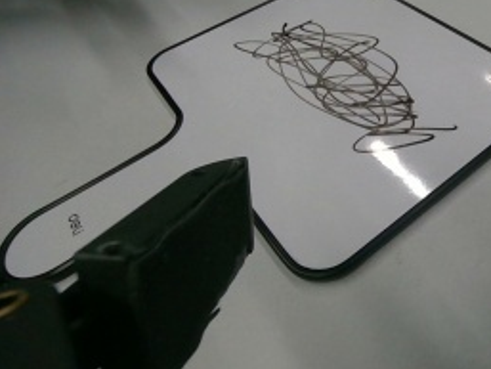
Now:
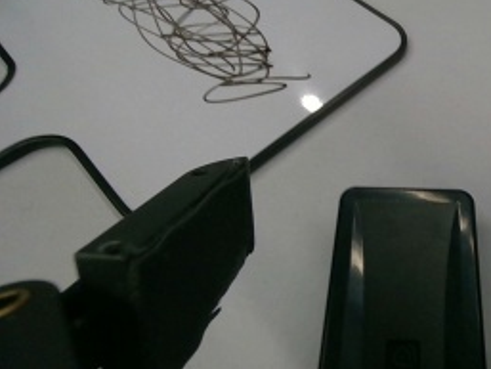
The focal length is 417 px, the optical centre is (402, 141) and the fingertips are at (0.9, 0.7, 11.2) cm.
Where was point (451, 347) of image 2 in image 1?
out of view
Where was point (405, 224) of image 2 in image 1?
out of view
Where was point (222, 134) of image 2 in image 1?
[374, 184]
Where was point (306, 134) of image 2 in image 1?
[459, 187]
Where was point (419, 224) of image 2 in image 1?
out of view
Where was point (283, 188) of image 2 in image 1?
[441, 244]
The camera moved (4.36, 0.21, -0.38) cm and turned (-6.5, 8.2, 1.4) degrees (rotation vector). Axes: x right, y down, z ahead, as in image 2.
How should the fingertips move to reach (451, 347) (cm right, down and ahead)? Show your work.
In image 1: out of view, so can't triangulate
Depth by eye ~ 12.3 cm
Right of the camera = (x - centre x) * depth / focal length = (451 - 402) * 12.3 / 417 = 1.4 cm
Down from the camera = (y - centre y) * depth / focal length = (347 - 141) * 12.3 / 417 = 6.1 cm
Offset = (right, down, depth) - fingertips = (1.4, 6.1, 12.3) - (0.9, 0.7, 11.2) = (0.5, 5.4, 1.1) cm
Would the fingertips close on that exact spot? no
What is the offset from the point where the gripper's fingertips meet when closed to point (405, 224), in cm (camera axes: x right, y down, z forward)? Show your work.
In image 1: out of view, so can't triangulate
Depth by eye ~ 14.5 cm
Right of the camera = (x - centre x) * depth / focal length = (405 - 402) * 14.5 / 417 = 0.1 cm
Down from the camera = (y - centre y) * depth / focal length = (224 - 141) * 14.5 / 417 = 2.9 cm
Offset = (right, down, depth) - fingertips = (0.1, 2.9, 14.5) - (0.9, 0.7, 11.2) = (-0.8, 2.2, 3.3) cm
Would the fingertips close on that exact spot? no
